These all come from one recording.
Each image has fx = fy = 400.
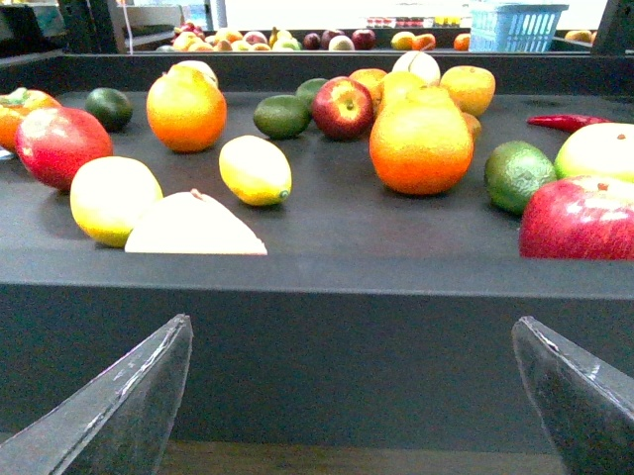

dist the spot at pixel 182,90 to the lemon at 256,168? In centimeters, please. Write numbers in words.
Twenty centimetres
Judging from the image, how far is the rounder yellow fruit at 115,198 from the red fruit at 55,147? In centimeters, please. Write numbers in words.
Fourteen centimetres
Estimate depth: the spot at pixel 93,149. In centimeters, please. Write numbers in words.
Thirty-eight centimetres
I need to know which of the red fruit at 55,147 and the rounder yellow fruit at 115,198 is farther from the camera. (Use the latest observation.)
The red fruit
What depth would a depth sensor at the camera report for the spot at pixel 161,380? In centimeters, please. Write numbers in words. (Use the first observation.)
Eight centimetres
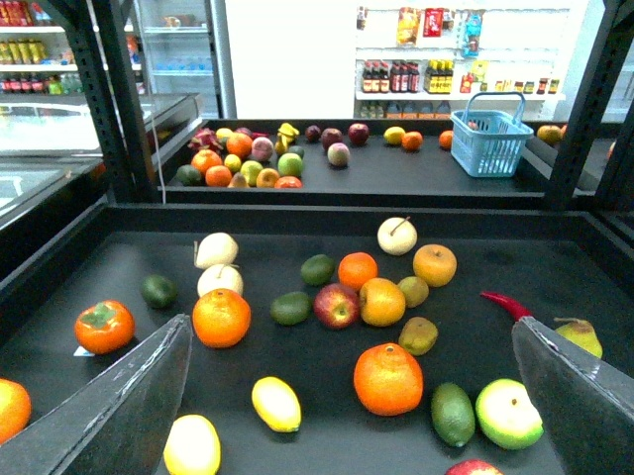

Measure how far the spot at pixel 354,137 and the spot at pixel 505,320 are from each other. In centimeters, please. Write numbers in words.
One hundred five centimetres
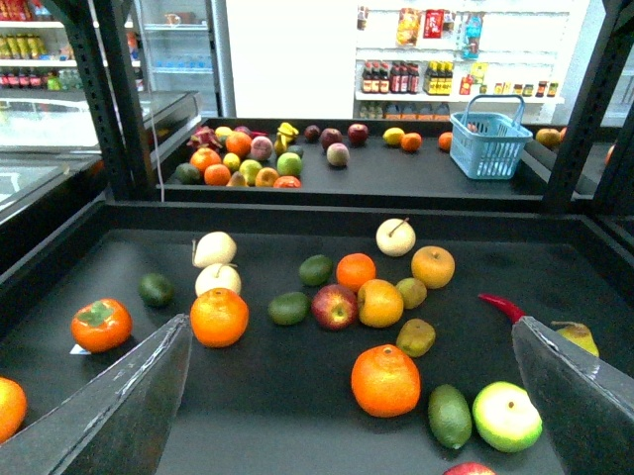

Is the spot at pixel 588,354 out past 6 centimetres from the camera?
Yes
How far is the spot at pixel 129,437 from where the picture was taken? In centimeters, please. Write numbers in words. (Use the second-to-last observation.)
Seven centimetres
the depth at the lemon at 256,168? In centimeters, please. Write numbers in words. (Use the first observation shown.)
Thirty-four centimetres
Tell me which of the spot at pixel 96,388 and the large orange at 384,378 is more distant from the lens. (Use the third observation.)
The large orange at 384,378
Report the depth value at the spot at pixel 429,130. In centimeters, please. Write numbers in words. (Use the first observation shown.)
Thirty-five centimetres
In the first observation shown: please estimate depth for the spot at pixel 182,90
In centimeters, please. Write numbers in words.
Forty-six centimetres
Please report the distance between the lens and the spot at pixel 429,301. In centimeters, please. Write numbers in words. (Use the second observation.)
Seventy-seven centimetres
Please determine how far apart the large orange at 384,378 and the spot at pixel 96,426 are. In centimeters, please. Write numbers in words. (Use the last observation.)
Fifty-one centimetres
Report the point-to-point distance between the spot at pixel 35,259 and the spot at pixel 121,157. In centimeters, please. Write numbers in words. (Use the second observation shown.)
Thirty-three centimetres
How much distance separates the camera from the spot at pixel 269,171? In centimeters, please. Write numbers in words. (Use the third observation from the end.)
Thirty-four centimetres
